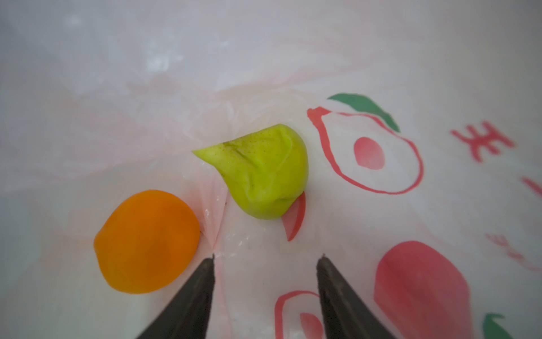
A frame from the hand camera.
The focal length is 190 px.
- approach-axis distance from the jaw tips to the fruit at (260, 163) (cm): 6.7
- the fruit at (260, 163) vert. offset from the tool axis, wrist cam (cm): up: 2.3
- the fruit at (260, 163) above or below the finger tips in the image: above
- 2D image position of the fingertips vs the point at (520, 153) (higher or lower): lower
